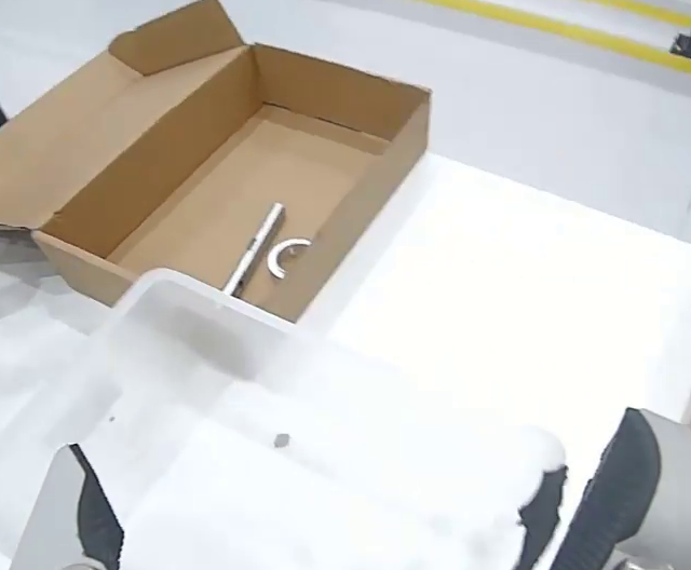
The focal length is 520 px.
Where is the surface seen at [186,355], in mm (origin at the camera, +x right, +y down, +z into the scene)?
(-124, 56, 399)

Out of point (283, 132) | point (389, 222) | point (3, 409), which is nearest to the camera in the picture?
point (3, 409)

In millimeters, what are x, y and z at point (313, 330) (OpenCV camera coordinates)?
(-29, 41, 436)

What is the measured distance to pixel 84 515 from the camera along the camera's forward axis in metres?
0.092

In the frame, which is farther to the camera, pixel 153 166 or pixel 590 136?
pixel 590 136

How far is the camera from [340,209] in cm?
43.8

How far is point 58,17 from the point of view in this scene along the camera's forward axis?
6.865 feet

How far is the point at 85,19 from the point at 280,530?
7.437ft

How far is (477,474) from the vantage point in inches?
13.61

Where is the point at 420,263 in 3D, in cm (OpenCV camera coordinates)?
(6.5, -1.5, 47.5)

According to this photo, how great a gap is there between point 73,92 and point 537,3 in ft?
5.877

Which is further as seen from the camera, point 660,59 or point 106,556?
point 660,59

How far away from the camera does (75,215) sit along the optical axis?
0.480m

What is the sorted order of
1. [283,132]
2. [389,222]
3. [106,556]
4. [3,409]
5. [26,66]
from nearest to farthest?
[106,556] → [3,409] → [389,222] → [283,132] → [26,66]

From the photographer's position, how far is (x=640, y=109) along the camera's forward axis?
1.620 meters

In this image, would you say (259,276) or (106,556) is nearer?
(106,556)

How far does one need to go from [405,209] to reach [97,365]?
30.6cm

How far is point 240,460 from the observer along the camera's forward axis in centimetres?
36.5

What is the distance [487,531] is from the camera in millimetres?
320

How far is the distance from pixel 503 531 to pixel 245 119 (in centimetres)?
50.0

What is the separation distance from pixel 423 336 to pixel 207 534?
222 mm

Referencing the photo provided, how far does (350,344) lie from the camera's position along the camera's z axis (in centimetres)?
42.4

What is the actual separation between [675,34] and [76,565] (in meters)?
2.250
